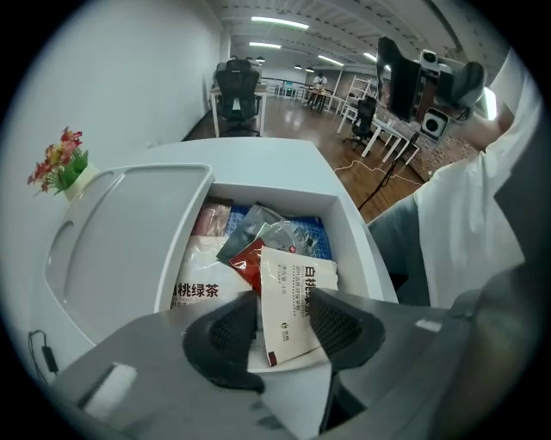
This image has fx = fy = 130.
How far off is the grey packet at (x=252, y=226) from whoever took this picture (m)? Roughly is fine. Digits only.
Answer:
0.13
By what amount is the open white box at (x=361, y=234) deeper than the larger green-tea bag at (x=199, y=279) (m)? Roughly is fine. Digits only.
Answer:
0.03
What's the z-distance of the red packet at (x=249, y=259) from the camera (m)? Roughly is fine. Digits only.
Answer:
0.12
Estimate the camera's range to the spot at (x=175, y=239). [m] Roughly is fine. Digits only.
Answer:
0.08
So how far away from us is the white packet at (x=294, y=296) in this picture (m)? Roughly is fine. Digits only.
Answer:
0.10
